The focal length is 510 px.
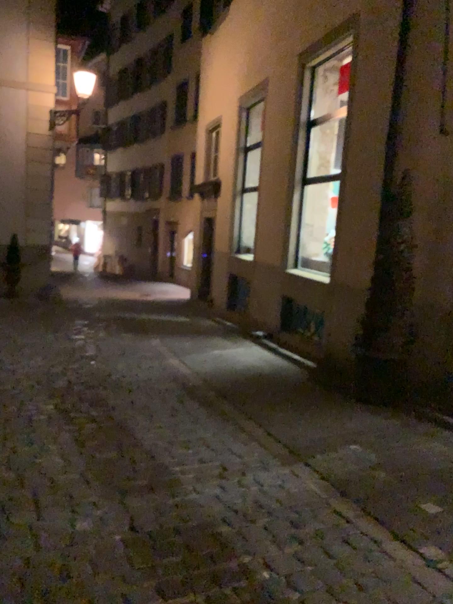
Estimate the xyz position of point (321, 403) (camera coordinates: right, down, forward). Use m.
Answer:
(0.89, 1.01, 4.73)

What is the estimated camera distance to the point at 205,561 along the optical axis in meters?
2.25

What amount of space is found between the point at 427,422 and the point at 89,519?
2931 mm

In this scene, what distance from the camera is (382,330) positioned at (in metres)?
4.75

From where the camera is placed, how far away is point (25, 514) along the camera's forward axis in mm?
2486

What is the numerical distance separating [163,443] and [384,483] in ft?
4.93

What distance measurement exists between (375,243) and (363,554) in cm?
302

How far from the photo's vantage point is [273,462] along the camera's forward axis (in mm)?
3428

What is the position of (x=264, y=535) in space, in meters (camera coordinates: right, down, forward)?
(0.19, 1.19, 2.51)

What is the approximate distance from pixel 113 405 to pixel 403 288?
284cm

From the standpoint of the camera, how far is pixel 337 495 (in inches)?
118

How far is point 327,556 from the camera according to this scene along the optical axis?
2.38 m

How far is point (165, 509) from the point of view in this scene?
2666 millimetres

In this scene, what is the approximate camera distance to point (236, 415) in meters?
4.36

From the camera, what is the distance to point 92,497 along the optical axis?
107 inches

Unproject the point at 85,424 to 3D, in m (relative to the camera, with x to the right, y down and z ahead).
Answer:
(-1.05, 0.96, 3.77)

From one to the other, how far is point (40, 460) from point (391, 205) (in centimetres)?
361
